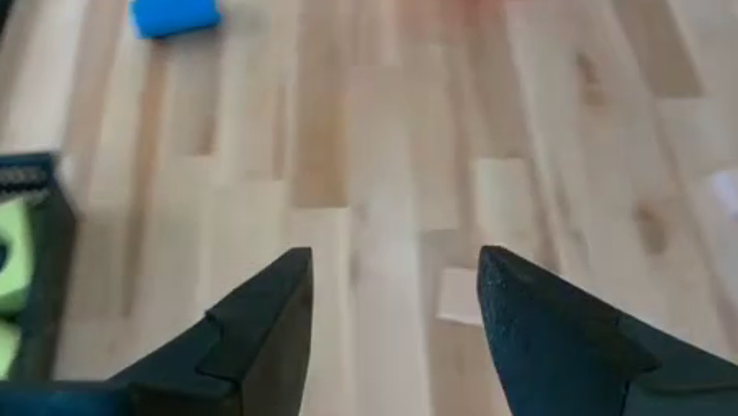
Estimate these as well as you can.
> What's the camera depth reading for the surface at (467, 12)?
0.426 metres.
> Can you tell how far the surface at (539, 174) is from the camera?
Estimated at 0.367 metres.
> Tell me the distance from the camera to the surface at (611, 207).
About 0.357 metres from the camera.
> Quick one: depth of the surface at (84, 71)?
The depth is 0.405 metres.
